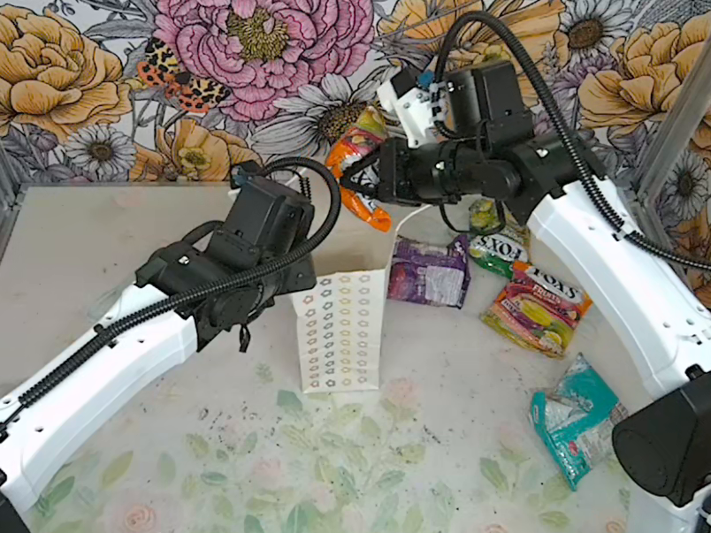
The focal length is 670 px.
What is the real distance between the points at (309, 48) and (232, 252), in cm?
56.6
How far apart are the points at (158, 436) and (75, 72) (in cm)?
59.2
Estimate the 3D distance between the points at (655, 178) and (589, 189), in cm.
82.3
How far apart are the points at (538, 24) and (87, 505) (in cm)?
94.3
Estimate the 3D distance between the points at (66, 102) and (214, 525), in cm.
72.1
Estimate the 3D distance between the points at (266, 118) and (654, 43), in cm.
63.1
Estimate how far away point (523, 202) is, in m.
0.58
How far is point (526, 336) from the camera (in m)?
1.01
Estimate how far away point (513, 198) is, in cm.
58.9
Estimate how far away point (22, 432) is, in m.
0.45
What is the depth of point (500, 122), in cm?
61.9
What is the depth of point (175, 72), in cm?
109.0
